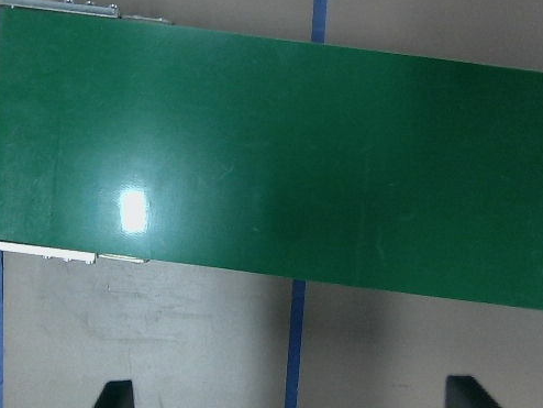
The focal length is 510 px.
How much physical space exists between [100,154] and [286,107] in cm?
12.3

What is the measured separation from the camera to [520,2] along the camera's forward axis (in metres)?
0.388

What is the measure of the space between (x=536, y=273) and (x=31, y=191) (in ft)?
1.087

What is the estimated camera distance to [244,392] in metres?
0.414

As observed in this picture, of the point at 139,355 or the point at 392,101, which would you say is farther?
the point at 139,355

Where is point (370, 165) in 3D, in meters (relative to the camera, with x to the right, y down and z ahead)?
(0.064, -0.025, 0.329)

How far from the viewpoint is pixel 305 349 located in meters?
0.411

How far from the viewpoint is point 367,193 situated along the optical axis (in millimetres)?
330

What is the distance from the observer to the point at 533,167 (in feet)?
1.093

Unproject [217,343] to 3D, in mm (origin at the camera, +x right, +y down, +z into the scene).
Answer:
(-44, 113, 409)

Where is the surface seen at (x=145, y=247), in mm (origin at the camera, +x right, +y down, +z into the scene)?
(-81, 28, 326)

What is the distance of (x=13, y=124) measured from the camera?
319 millimetres

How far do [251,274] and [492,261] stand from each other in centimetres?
17.5

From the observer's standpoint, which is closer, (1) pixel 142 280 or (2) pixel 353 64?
(2) pixel 353 64

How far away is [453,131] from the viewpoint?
329 millimetres

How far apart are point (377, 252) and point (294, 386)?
0.152 m

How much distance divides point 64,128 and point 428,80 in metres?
0.233

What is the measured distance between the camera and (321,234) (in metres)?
0.329

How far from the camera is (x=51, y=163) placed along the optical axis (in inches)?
12.64

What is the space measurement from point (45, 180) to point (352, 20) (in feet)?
0.818
